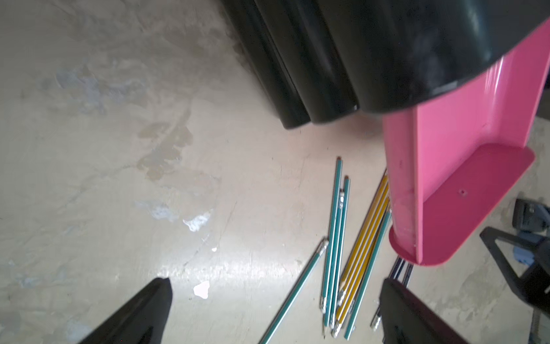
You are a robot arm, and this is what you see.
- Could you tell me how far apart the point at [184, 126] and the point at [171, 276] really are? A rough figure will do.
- approx. 14 cm
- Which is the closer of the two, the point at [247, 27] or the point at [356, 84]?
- the point at [356, 84]
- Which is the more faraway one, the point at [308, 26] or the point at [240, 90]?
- the point at [240, 90]
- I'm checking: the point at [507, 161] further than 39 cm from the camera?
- no
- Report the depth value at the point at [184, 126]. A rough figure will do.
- approx. 22 cm
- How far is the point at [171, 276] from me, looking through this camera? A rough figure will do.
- approx. 23 cm
